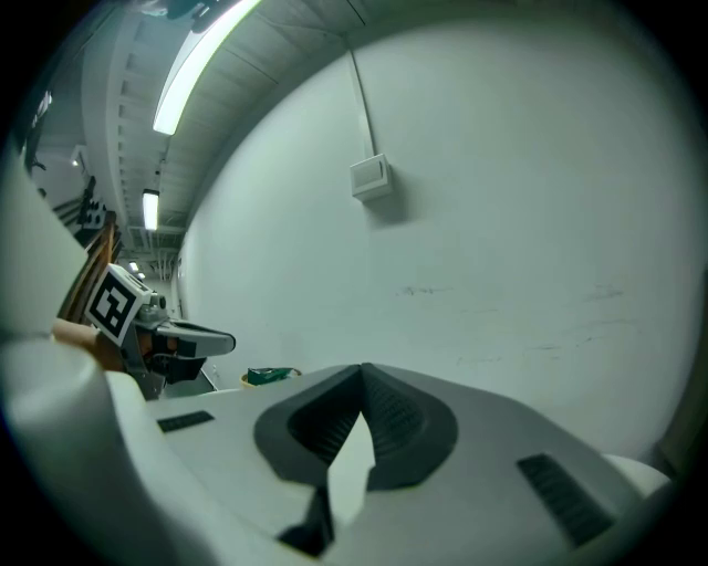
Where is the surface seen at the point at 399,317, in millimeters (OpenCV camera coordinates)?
(96, 80, 356)

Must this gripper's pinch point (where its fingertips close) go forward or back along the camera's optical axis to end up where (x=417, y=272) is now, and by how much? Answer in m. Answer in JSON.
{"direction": "forward", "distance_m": 0.229}

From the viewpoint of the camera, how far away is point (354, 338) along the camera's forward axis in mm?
416

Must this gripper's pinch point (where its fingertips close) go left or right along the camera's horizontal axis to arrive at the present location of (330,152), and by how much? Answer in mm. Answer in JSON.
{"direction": "left", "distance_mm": 74}

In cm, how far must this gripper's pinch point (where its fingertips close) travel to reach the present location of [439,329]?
27.7

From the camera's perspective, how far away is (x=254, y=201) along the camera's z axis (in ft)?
2.21

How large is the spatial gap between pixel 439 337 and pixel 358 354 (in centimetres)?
20.4

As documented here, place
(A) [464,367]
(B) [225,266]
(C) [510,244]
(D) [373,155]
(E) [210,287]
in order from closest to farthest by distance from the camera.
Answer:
(C) [510,244], (A) [464,367], (D) [373,155], (B) [225,266], (E) [210,287]

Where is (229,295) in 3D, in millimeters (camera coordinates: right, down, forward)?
(-738, 84, 838)

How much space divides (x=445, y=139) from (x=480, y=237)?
23.9cm

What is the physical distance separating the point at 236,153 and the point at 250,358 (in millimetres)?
1401

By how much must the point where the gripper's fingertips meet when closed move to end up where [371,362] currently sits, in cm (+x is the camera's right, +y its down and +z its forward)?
(4.4, 14.9, 28.7)

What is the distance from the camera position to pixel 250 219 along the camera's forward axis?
689 millimetres

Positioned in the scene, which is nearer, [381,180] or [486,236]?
[486,236]

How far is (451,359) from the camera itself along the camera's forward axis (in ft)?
0.98

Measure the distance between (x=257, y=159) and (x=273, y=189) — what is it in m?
0.34

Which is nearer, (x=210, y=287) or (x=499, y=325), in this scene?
(x=499, y=325)

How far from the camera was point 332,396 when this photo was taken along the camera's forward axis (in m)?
0.07

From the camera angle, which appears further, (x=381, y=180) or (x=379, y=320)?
(x=379, y=320)

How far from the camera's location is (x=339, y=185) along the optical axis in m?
0.43

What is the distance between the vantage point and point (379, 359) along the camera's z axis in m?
0.38

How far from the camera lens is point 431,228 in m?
0.32

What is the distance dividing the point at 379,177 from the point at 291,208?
34.7 cm

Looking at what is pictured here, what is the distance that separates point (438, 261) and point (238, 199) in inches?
41.38

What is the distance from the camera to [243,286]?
72.6 centimetres

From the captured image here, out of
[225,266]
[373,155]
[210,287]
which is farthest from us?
[210,287]

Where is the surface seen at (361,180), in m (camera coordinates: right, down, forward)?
(0.011, -0.227, 0.343)
